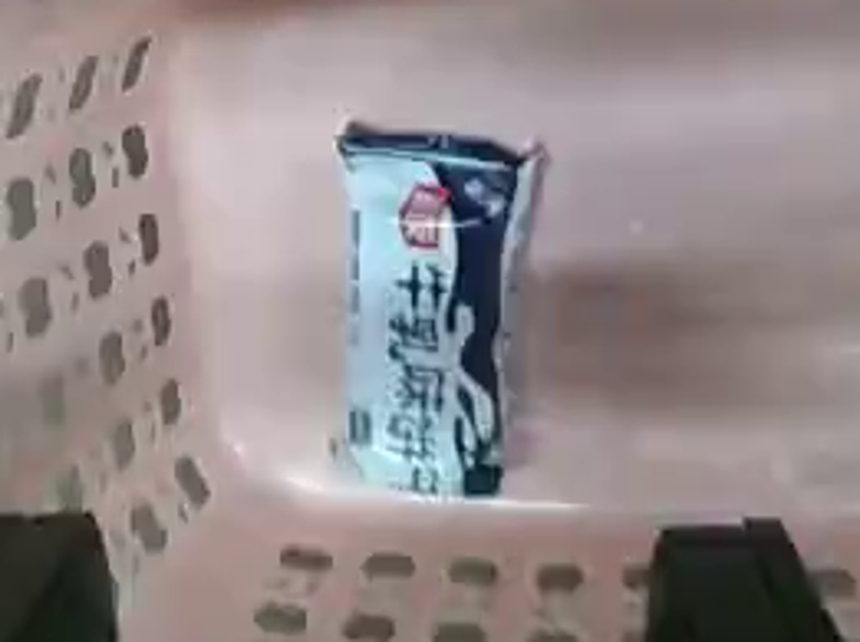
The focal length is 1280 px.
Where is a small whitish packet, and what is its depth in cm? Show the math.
Location: (439, 202)
Endpoints: (403, 489), (442, 135)
Size in pixels = sqrt((442 - 403)^2 + (489 - 135)^2) = 356 px
Real size ≈ 8.9 cm
Depth = focal length * real size / size in pixels = 1280 * 8.9 / 356 = 32.0 cm
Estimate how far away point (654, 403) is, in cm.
32.7
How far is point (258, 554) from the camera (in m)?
0.33
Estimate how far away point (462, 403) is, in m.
0.31
